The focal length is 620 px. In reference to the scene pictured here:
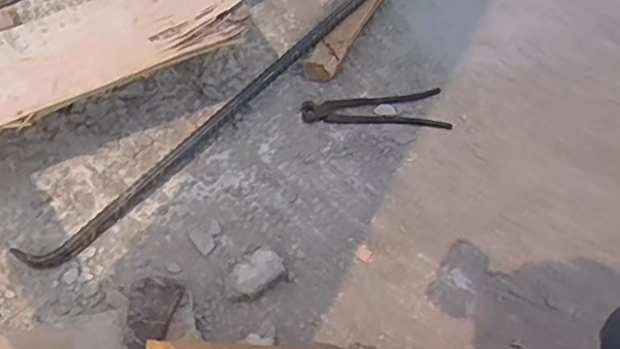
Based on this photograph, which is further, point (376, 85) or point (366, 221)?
point (376, 85)

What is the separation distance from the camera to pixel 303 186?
32.87 inches

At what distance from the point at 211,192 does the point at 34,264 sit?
0.746 ft

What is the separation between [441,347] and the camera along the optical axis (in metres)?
0.710

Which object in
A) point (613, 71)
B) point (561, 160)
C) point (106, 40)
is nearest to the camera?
point (106, 40)

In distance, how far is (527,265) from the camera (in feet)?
2.520

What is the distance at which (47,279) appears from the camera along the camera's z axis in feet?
2.435

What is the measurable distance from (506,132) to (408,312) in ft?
1.073

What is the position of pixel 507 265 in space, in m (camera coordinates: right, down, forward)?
(0.247, 0.114, 0.776)

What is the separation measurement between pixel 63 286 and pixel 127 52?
291mm

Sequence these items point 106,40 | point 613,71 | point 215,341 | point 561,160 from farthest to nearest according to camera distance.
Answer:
point 613,71, point 561,160, point 106,40, point 215,341

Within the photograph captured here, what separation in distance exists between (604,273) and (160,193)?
0.575m

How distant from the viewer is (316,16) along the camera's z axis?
1019mm

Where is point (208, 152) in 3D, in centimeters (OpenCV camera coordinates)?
(-14.0, -3.1, 86.9)

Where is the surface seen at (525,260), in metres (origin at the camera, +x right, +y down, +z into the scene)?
(0.277, 0.111, 0.794)

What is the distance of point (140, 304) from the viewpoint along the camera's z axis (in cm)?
68.2

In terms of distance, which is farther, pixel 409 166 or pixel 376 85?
pixel 376 85

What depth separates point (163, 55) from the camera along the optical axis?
0.773 metres

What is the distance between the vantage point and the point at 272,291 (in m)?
0.737

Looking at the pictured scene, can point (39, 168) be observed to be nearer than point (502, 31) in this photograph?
Yes

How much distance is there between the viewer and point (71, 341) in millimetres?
667

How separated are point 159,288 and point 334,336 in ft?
0.670

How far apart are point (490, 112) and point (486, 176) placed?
0.120 m
